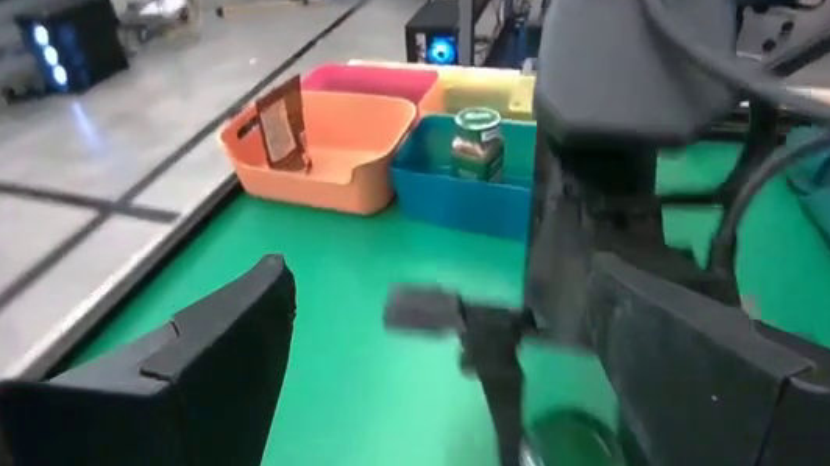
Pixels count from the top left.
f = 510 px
- Please say if the blue bin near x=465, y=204 is on the left or right of the tool.
- right
- So how far away from us is the blue bin in this picture?
- about 520 millimetres
